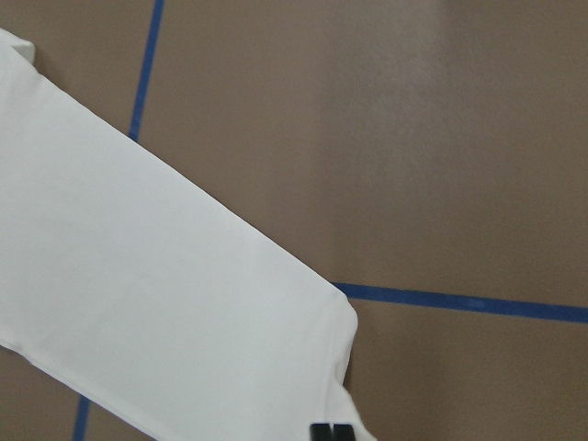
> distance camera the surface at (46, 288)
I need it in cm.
Around 35.3 cm.
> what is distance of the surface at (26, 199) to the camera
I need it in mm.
Somewhere near 375 mm.
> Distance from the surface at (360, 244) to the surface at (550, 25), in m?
0.218 m
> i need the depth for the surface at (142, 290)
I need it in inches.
Roughly 13.2 in from the viewpoint.
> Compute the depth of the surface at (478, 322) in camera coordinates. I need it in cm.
Maybe 28.6 cm.
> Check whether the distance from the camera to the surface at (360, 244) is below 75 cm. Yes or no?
yes
